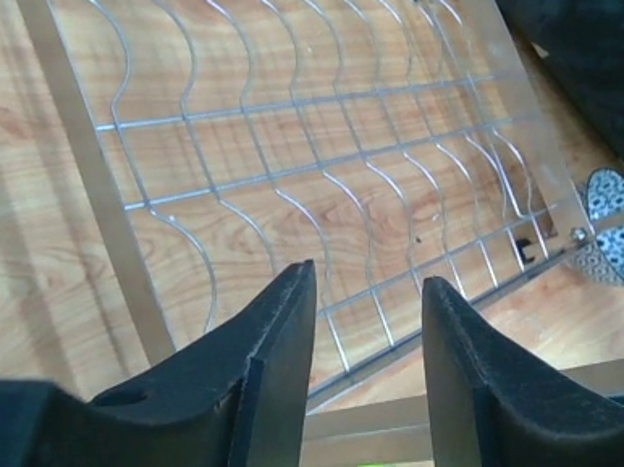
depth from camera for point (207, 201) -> 386 millimetres
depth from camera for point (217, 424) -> 63 millimetres
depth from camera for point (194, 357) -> 91 millimetres
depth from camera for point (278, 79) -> 445 millimetres
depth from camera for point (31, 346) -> 309 millimetres
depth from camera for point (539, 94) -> 658 millimetres
